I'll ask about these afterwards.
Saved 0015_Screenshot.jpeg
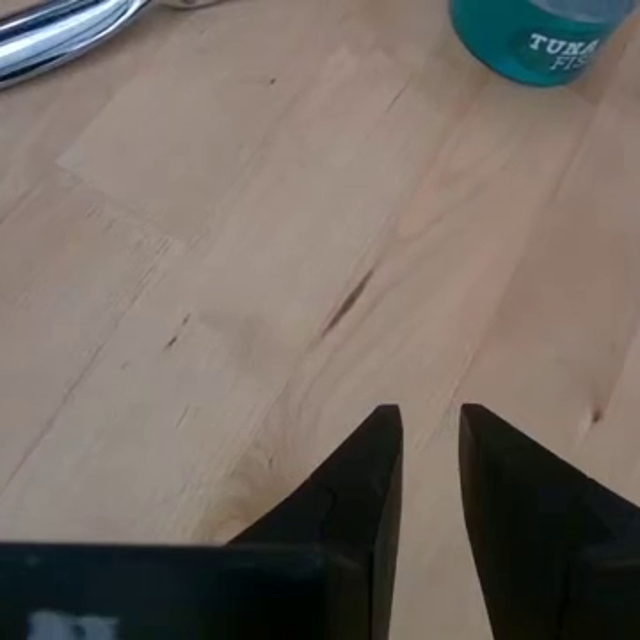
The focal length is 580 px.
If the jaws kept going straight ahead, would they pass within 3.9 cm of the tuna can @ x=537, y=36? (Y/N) N
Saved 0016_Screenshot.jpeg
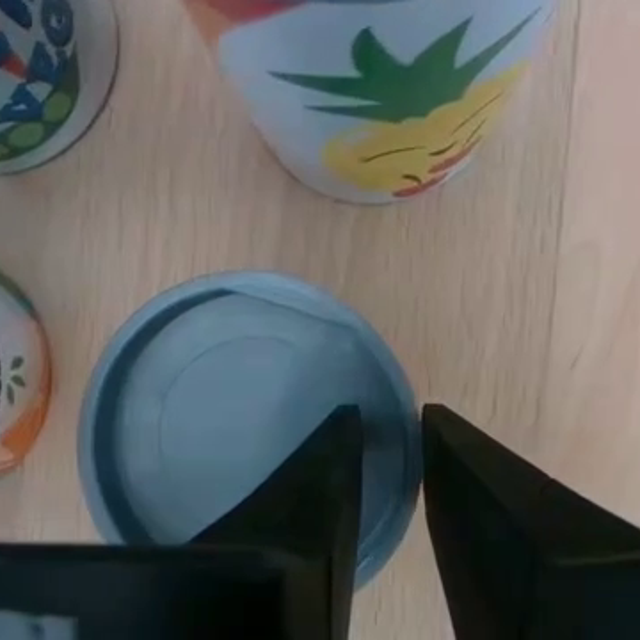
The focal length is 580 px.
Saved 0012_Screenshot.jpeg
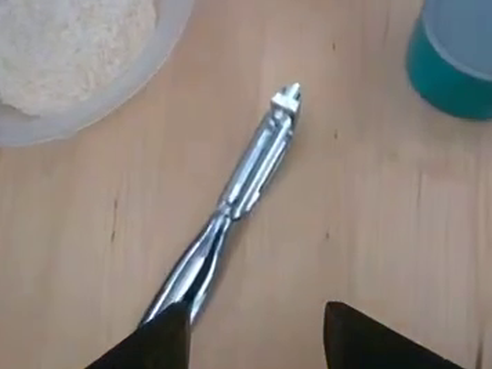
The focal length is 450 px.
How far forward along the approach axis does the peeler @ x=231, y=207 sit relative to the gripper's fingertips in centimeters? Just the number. 9.8
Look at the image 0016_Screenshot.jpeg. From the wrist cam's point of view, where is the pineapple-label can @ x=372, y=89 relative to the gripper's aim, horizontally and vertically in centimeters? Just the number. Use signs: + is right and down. -0.5, -5.9
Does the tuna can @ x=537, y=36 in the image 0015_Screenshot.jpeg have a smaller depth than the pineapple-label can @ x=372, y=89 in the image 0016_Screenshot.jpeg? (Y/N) N
